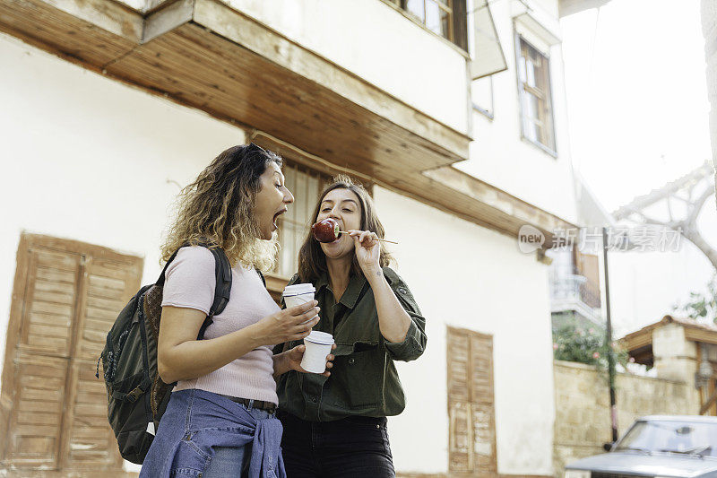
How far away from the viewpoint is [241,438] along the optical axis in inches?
90.7

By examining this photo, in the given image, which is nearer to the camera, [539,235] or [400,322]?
[400,322]

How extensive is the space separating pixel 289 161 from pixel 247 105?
1100 mm

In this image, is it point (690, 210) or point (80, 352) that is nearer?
point (80, 352)

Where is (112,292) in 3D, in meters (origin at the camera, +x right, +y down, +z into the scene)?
(-2.11, 0.46, 6.24)

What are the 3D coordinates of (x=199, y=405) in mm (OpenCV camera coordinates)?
(-497, 521, 2275)

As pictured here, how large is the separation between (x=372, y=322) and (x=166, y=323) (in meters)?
0.95

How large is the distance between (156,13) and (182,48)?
337mm

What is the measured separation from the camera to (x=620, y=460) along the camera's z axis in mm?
7043

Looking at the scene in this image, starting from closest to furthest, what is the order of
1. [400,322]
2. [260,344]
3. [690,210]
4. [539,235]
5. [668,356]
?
[260,344] < [400,322] < [539,235] < [668,356] < [690,210]

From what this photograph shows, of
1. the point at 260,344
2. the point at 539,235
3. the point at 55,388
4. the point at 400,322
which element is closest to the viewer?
the point at 260,344

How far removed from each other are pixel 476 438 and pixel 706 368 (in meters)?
7.28

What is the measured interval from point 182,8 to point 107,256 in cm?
217

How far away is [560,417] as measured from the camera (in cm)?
1183

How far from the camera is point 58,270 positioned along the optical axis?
5906 mm

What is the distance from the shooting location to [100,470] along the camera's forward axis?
5.91m

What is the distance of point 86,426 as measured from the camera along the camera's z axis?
5879 millimetres

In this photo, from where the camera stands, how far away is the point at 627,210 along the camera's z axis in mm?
23312

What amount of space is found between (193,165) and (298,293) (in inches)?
196

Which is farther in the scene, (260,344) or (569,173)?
(569,173)

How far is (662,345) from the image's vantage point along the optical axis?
49.9ft

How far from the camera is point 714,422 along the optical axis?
7.50 m

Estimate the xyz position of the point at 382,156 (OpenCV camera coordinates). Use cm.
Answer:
(28, -97, 852)
